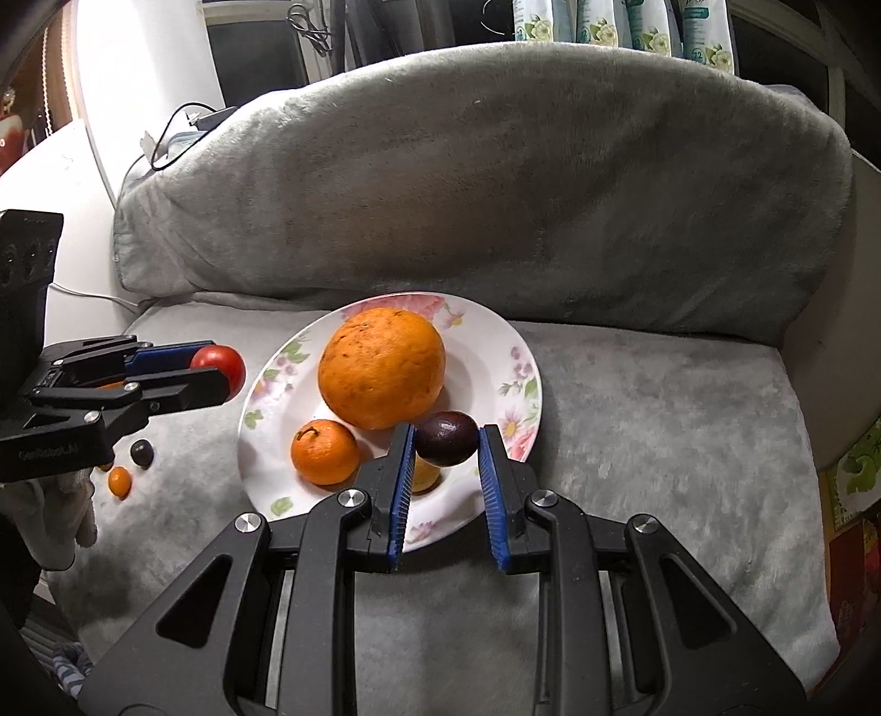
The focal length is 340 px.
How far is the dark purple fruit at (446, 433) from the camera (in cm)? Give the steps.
Actual span ~ 2.0 cm
Endpoints: (446, 411), (446, 467)
Span in pixels = 467 - 411 = 56 px
Distance from the camera = focal length * actual span / span in pixels = 340 * 2.0 / 56 = 12.1 cm
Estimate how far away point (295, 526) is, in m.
0.071
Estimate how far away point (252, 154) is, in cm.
19.7
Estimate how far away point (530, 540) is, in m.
0.069
